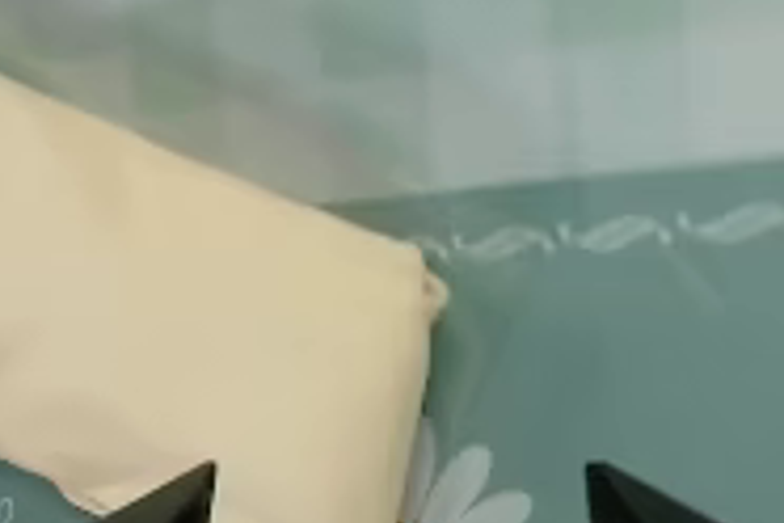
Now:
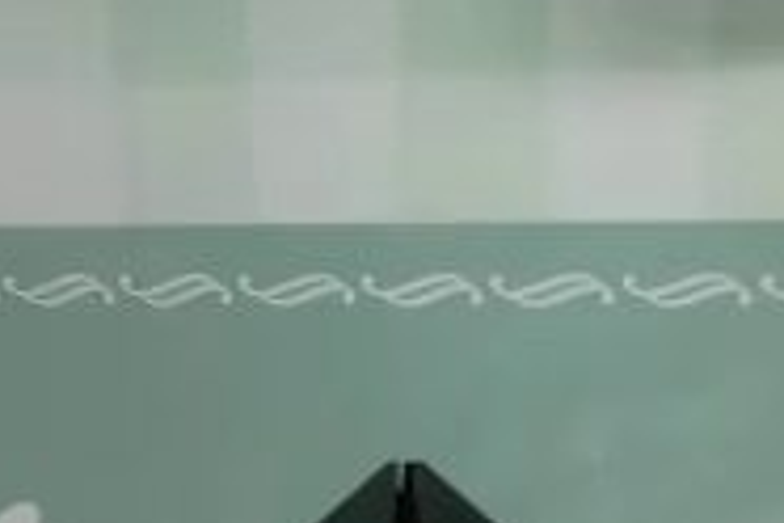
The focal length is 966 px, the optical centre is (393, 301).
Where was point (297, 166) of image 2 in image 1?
[746, 115]
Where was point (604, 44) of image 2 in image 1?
out of view
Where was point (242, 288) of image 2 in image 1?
[685, 241]
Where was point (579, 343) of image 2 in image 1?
out of view
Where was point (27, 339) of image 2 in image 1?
[475, 295]
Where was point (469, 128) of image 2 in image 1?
out of view
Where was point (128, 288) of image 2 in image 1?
[571, 245]
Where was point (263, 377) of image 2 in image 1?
[705, 330]
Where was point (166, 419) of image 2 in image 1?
[605, 371]
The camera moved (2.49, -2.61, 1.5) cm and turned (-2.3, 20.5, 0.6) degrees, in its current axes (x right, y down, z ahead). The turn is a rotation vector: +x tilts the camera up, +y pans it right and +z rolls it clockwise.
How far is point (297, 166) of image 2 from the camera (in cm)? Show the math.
Match in image 1: (746, 115)
Lens distortion: small
Without the rotation = (746, 115) rotated by (2.3, -20.5, -0.6) degrees = (385, 85)
Disparity in x = 385 - 297 = 88 px
Pixels from centre = 385 - 393 = -8 px
Depth = (focal length * move right - pixels from centre * move ahead) / disparity = (966 * 2.49 - (-8) * 1.5) / 88 = (2405.34 - (-12)) / 88 = 2417.34 / 88 = 27.5 cm
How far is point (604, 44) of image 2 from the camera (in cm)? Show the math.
Match in image 1: out of view, so can't triangulate
Depth by eye: about 25.6 cm
